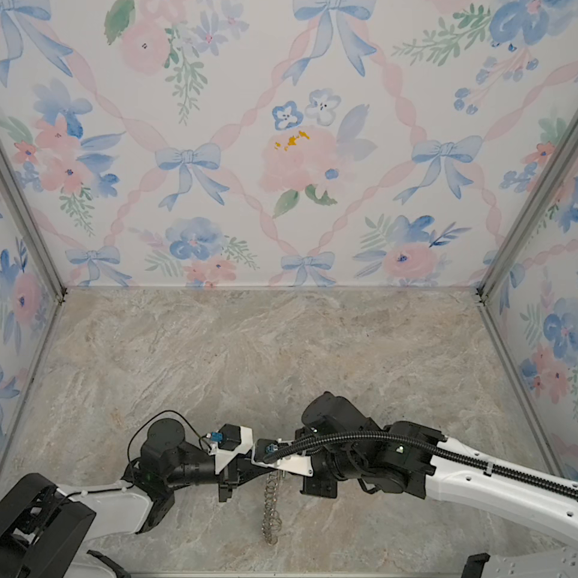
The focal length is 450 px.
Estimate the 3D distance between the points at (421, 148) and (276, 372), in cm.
58.7
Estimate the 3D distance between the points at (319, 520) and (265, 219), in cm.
69.1
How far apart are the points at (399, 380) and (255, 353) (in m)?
0.348
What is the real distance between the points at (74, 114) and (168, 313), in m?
0.500
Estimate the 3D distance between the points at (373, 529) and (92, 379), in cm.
69.1
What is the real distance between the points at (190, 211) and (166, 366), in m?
0.375
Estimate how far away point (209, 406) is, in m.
1.008
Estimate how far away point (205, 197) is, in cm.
105.2
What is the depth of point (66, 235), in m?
1.134
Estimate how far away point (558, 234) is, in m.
0.988
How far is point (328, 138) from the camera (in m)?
0.949
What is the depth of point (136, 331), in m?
1.139
